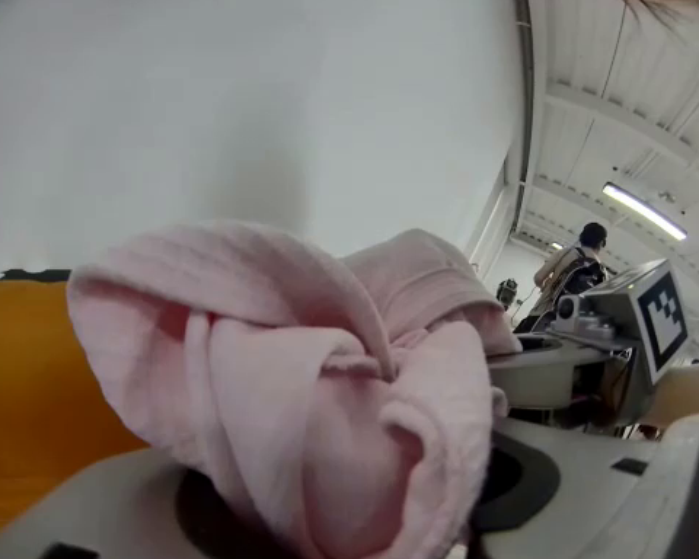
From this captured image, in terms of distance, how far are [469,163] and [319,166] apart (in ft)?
3.293

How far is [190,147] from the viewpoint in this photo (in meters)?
0.286

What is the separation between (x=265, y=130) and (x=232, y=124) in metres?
0.063

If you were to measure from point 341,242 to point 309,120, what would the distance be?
1.053 feet

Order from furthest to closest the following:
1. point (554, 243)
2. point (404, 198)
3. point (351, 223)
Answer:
point (554, 243)
point (404, 198)
point (351, 223)

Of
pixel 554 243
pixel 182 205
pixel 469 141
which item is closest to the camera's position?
pixel 182 205

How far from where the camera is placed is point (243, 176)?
372 mm

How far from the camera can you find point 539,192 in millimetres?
2719

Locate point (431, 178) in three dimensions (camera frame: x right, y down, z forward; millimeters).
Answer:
(331, -424, 842)

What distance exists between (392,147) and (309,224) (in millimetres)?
355

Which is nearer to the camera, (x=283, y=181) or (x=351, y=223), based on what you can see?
(x=283, y=181)

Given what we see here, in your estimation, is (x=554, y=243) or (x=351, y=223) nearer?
(x=351, y=223)

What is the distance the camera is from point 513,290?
4.567 meters

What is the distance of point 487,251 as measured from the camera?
3.343 m

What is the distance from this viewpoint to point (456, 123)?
797 mm

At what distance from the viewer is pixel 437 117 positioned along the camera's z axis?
27.37 inches

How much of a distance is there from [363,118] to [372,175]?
156mm

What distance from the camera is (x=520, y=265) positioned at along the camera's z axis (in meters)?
4.538

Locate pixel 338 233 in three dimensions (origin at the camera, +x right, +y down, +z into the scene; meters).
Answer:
(-0.030, -0.127, 0.607)

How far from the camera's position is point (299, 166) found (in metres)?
0.442

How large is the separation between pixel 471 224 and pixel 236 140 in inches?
64.94

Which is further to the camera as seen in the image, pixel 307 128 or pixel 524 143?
pixel 524 143

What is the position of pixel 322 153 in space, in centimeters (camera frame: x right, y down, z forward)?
(-6.2, -28.3, 46.6)
